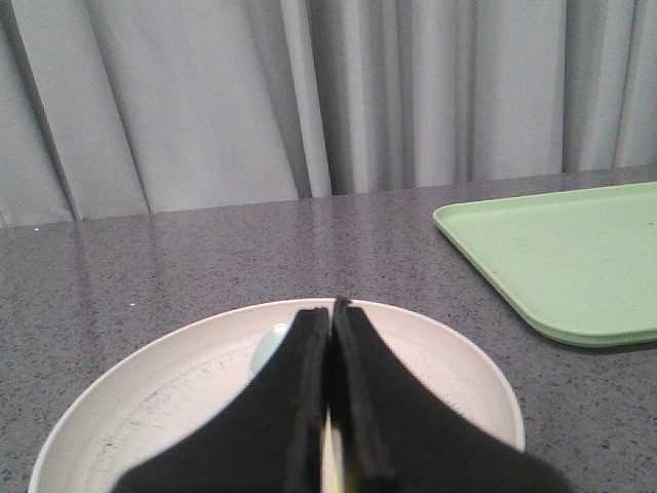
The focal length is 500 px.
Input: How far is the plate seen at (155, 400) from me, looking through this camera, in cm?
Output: 26.8 centimeters.
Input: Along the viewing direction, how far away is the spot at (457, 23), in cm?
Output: 59.5 centimeters.
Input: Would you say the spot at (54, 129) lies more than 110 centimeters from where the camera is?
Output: Nope.
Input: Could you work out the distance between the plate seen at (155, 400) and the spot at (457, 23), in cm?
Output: 52.3 centimeters.
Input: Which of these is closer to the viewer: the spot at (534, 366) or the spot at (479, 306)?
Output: The spot at (534, 366).
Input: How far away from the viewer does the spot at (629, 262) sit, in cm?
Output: 38.3 centimeters.
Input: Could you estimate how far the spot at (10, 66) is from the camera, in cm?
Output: 57.2 centimeters.
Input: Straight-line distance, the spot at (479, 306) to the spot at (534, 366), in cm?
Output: 7.2 centimeters.
